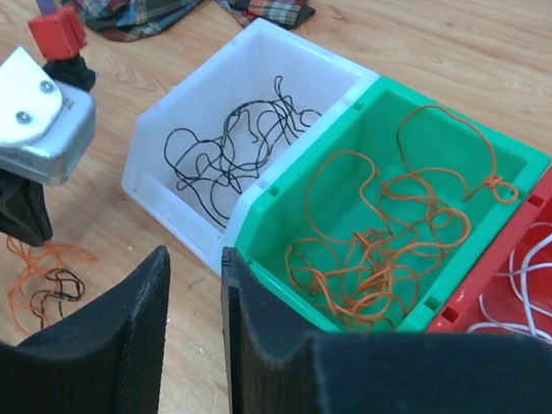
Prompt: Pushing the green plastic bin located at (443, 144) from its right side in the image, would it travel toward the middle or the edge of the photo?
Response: the middle

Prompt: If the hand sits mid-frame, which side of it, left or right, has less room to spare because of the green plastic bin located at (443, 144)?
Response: right

